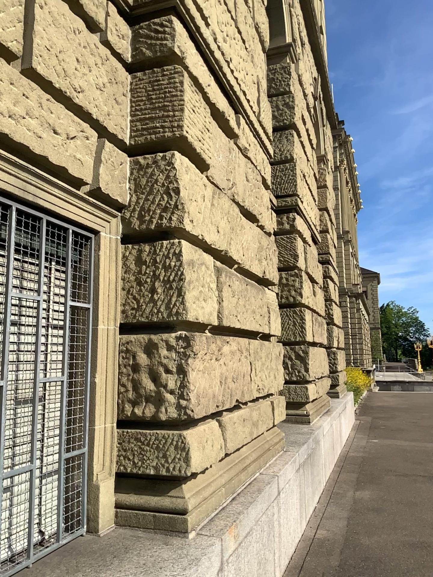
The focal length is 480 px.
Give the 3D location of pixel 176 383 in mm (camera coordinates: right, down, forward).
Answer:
(-203, 517, 2463)

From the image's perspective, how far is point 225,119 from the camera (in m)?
3.63

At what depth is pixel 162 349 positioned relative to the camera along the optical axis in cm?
252

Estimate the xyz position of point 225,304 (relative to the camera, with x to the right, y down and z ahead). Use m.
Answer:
(0.07, 0.14, 3.15)

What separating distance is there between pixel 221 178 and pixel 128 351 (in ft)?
4.97

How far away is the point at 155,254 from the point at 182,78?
1.08m

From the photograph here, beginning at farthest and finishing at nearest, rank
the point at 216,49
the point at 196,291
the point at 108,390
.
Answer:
the point at 216,49
the point at 196,291
the point at 108,390

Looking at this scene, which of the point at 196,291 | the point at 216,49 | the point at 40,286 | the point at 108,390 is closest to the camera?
the point at 40,286

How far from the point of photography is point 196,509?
8.26ft

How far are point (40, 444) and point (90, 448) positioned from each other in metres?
0.27

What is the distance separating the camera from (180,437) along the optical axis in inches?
95.4

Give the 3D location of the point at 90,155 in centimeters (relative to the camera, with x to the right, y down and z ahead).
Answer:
(-63, -64, 241)

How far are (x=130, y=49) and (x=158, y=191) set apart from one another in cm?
87

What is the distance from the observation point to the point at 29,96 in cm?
199

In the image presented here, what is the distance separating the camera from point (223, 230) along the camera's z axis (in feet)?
10.8

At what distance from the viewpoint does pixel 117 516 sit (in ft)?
7.96

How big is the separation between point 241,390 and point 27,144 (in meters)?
2.10

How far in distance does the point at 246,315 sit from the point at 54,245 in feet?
5.49

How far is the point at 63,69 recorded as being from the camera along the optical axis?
222 centimetres

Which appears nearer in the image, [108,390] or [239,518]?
[108,390]

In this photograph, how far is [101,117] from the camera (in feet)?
8.24

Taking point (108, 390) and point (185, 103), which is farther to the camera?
point (185, 103)

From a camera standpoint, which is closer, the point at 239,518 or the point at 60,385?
the point at 60,385
